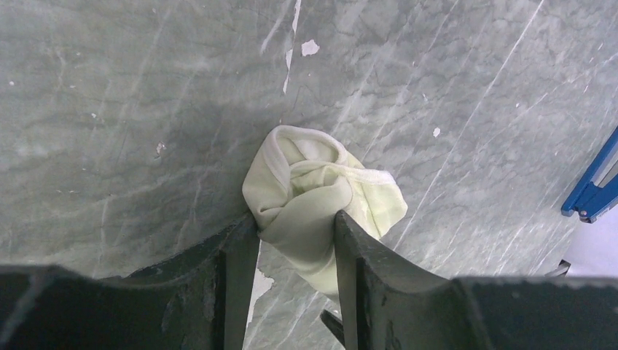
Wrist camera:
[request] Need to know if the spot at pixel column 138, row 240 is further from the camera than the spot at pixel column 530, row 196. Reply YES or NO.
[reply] NO
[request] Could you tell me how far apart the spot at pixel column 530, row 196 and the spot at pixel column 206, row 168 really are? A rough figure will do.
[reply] about 14 inches
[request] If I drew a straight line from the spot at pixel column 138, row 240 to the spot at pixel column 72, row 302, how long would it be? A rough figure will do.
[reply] about 4 inches
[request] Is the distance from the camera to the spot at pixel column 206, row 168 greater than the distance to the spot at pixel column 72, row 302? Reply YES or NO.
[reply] YES
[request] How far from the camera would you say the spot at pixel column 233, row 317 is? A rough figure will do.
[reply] about 4 inches
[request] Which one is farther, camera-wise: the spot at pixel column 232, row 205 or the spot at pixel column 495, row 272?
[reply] the spot at pixel column 495, row 272
